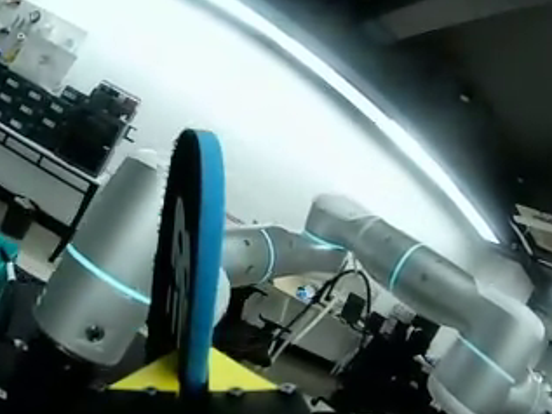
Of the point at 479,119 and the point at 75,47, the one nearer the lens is the point at 75,47.
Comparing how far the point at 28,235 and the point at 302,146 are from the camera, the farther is the point at 302,146.
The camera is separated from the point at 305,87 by 3.37 metres.
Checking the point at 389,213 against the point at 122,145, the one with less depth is the point at 122,145.
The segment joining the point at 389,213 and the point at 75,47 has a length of 3.52 metres.
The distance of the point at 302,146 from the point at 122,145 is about 1.63 metres.
